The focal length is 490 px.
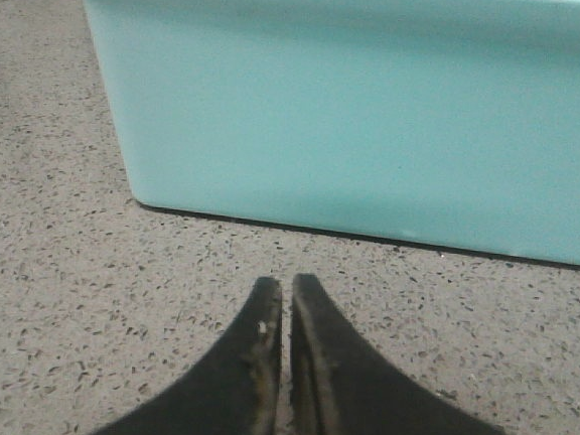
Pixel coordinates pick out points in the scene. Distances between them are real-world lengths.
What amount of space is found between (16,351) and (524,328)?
169 mm

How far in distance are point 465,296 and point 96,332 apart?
13.2 cm

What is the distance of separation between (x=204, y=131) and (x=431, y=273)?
0.104 m

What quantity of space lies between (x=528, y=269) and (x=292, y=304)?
0.456 feet

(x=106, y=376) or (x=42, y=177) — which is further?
(x=42, y=177)

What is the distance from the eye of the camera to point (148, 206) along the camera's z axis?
0.219 meters

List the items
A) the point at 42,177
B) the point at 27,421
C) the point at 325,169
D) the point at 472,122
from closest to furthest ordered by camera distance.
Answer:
1. the point at 27,421
2. the point at 472,122
3. the point at 325,169
4. the point at 42,177

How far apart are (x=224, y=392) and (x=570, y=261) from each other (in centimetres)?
18.1

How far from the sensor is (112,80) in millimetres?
173

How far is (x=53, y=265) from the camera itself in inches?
7.42

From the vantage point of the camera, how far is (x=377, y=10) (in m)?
0.146

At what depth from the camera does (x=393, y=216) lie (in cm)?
19.6

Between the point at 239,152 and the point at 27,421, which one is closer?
the point at 27,421

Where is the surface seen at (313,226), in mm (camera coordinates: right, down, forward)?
(10, 4, 206)

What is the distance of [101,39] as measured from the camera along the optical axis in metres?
0.164

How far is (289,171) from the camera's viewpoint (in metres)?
0.188

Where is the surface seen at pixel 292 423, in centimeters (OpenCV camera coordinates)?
(0.1, 5.9, 14.6)

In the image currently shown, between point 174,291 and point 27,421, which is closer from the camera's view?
point 27,421

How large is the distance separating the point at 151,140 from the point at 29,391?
9.2 centimetres

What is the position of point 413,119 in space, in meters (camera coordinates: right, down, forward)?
(0.042, -0.033, 0.167)

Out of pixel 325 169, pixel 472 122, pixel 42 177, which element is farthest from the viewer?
pixel 42 177

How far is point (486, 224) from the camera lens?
193 mm

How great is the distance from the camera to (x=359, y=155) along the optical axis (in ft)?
0.588
